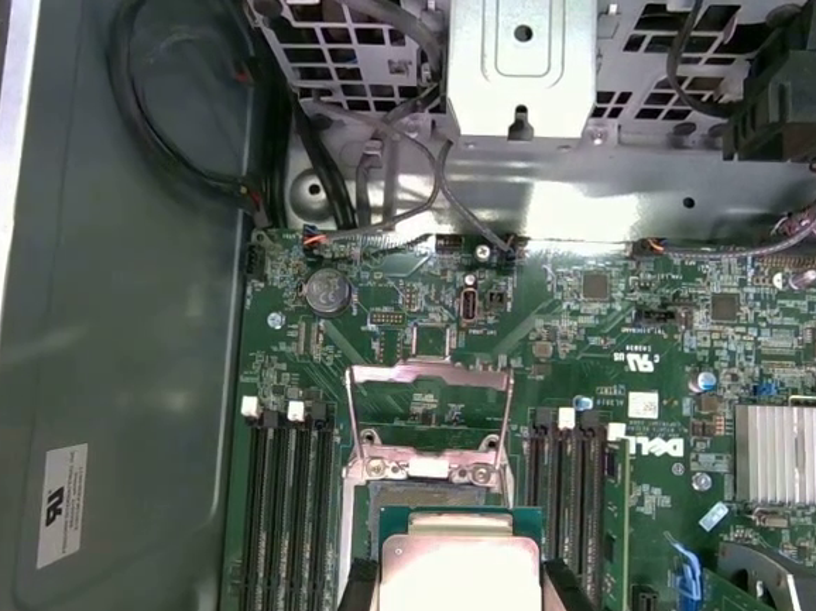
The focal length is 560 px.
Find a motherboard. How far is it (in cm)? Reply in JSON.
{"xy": [679, 408], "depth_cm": 24.9}
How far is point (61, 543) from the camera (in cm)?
14.8
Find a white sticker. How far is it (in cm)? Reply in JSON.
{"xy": [65, 464], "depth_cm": 14.8}
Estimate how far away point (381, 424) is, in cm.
25.4
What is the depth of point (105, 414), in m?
0.164
